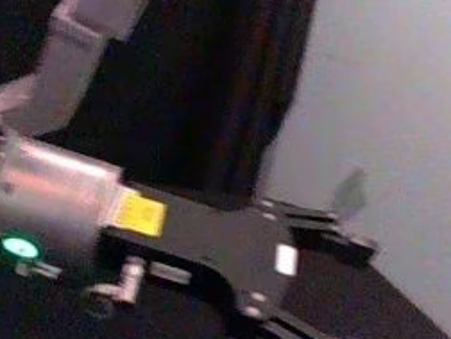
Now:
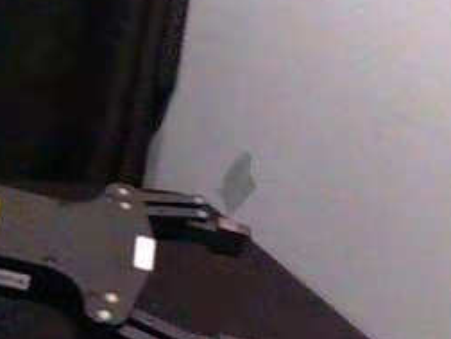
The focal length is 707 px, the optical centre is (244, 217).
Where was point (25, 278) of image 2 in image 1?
[186, 274]
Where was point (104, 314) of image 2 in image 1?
[252, 310]
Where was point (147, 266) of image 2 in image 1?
[289, 271]
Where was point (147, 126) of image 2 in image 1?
[263, 137]
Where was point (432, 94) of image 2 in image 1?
out of view
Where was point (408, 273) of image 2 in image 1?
out of view
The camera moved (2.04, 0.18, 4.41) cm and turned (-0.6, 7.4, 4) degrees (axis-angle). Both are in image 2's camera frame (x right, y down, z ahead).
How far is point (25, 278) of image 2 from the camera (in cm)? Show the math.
In image 1: (186, 274)
Lens distortion: small
Without the rotation = (186, 274) rotated by (0.6, -7.4, -4) degrees = (97, 275)
Disparity in x = 97 - 25 = 72 px
Pixels from centre = 97 - 244 = -147 px
Depth = (focal length × move right - pixels from centre × move ahead) / disparity = (707 × 2.04 - (-147) × 4.41) / 72 = (1442.28 - (-648.27)) / 72 = 2090.55 / 72 = 29.0 cm
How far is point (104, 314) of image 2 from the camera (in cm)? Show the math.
In image 1: (252, 310)
Lens distortion: small
Without the rotation = (252, 310) rotated by (0.6, -7.4, -4) degrees = (167, 305)
Disparity in x = 167 - 104 = 63 px
Pixels from centre = 167 - 244 = -77 px
Depth = (focal length × move right - pixels from centre × move ahead) / disparity = (707 × 2.04 - (-77) × 4.41) / 63 = (1442.28 - (-339.57)) / 63 = 1781.85 / 63 = 28.3 cm
